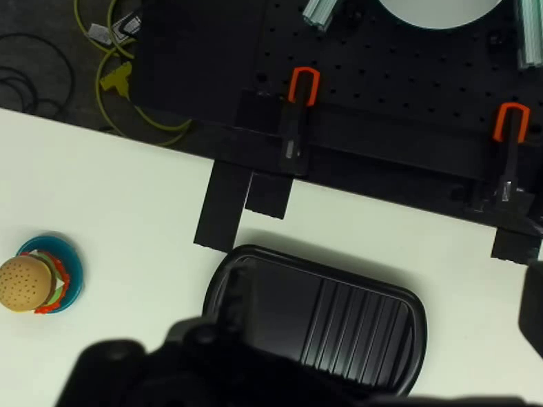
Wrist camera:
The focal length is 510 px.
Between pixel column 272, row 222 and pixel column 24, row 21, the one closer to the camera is pixel column 272, row 222.
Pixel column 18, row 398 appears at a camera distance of 67.9 cm.
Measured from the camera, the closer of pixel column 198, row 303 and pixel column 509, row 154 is pixel column 509, row 154.
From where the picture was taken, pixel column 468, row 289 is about 57.3 cm away.
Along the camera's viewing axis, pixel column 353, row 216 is 59.6 cm out.
